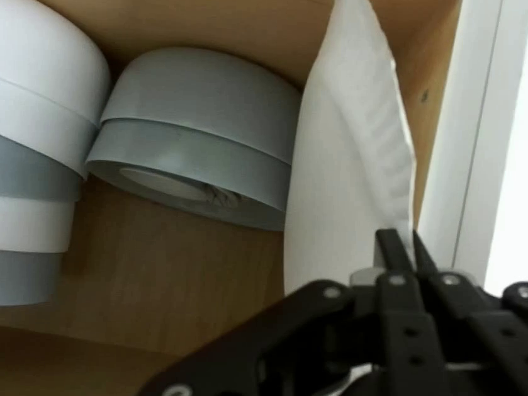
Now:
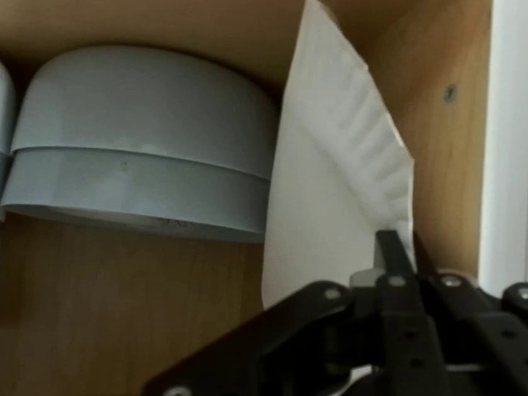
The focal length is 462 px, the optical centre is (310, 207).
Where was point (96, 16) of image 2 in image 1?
[177, 23]
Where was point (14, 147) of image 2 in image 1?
[102, 119]
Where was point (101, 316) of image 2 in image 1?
[146, 278]
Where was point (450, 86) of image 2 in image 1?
[425, 91]
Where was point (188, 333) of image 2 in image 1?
[217, 306]
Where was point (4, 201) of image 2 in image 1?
[88, 159]
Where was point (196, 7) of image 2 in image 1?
[250, 21]
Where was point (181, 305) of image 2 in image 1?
[214, 279]
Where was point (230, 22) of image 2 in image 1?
[276, 35]
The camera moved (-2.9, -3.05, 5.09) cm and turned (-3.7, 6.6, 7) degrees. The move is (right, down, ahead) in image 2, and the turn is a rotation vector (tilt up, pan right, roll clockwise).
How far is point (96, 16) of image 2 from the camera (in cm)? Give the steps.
In image 1: (177, 23)
Lens distortion: small
Corrected for the turn = (177, 23) rotated by (3.7, -6.6, -7) degrees = (87, 1)
Disparity in y = 1 - 16 = -15 px
Pixels from centre = 1 - 207 = -206 px
Depth = (focal length × move down - pixels from centre × move ahead) / disparity = (462 × (-3.05) - (-206) × 5.09) / (-15) = (-1409.1 - (-1048.54)) / (-15) = -360.56 / (-15) = 24.0 cm
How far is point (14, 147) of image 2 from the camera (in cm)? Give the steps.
In image 1: (102, 119)
Lens distortion: small
Corrected for the turn = (102, 119) rotated by (3.7, -6.6, -7) degrees = (19, 113)
Disparity in y = 113 - 147 = -34 px
Pixels from centre = 113 - 207 = -94 px
Depth = (focal length × move down - pixels from centre × move ahead) / disparity = (462 × (-3.05) - (-94) × 5.09) / (-34) = (-1409.1 - (-478.46)) / (-34) = -930.64 / (-34) = 27.4 cm
